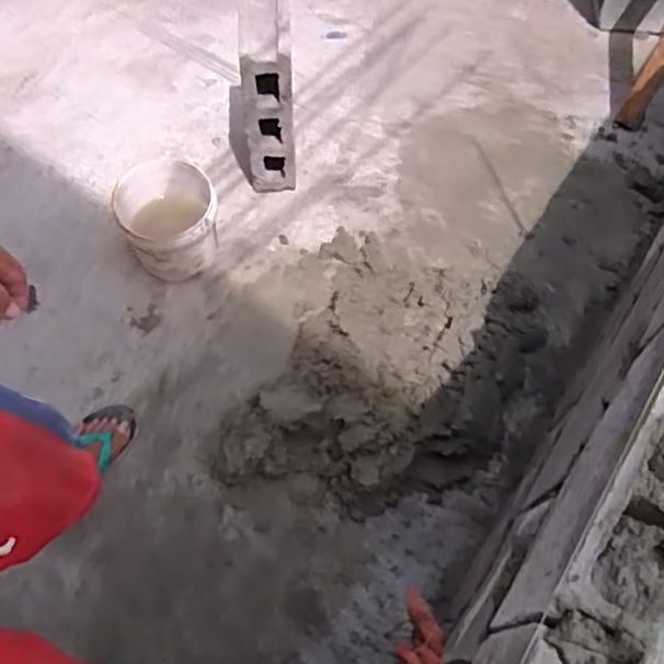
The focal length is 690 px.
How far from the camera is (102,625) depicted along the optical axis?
118.5cm

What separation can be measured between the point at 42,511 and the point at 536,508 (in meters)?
0.599

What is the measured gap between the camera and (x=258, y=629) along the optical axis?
1.195m

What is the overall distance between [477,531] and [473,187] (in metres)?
0.808

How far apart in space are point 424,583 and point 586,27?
1600mm

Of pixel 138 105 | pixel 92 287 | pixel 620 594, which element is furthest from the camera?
pixel 138 105

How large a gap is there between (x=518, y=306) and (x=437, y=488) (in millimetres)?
437

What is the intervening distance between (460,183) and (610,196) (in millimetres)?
370

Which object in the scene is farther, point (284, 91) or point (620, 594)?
point (284, 91)

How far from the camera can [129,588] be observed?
1.211 metres

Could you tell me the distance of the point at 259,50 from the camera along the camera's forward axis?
1272mm

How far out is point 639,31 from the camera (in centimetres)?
188.2

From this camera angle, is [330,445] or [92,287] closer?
[330,445]

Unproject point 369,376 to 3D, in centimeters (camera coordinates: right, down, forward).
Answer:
(7.3, 8.6, 133.5)

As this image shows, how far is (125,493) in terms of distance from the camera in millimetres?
1273

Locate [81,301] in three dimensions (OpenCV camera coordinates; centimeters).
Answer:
(-53.9, -6.5, 148.3)

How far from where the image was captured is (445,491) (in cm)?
130.1

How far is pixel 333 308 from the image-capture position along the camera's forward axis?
141.9cm

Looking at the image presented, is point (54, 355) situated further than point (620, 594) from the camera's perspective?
Yes

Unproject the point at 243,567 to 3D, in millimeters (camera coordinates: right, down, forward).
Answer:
(-158, 421, 1232)

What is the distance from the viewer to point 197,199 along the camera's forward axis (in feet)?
4.893

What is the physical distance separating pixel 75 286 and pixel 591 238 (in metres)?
1.185

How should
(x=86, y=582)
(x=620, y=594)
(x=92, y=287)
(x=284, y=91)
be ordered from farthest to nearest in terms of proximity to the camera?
(x=92, y=287)
(x=284, y=91)
(x=86, y=582)
(x=620, y=594)
